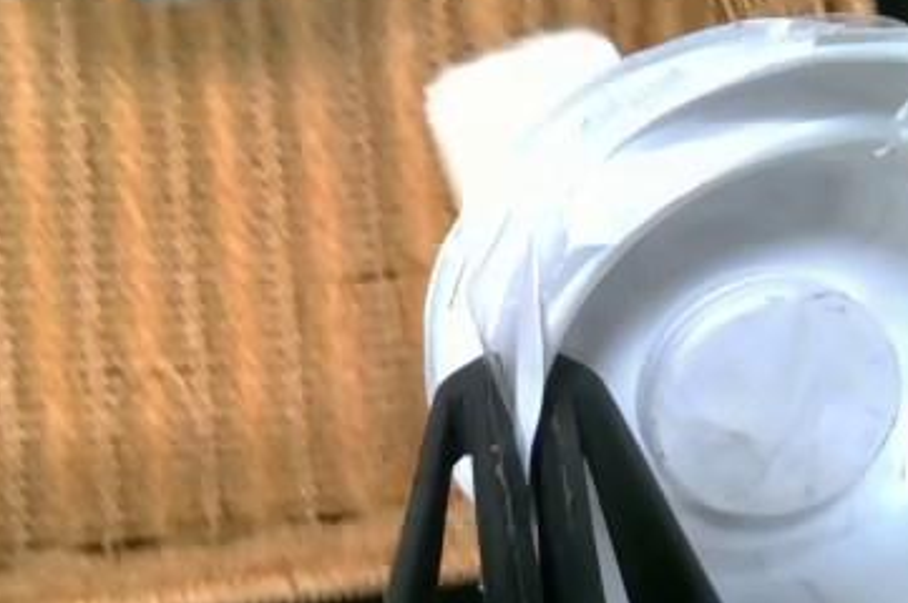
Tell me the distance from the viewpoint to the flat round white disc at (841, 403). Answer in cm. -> 13.6 cm.
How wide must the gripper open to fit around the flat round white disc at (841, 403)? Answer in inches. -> 1.7 in.
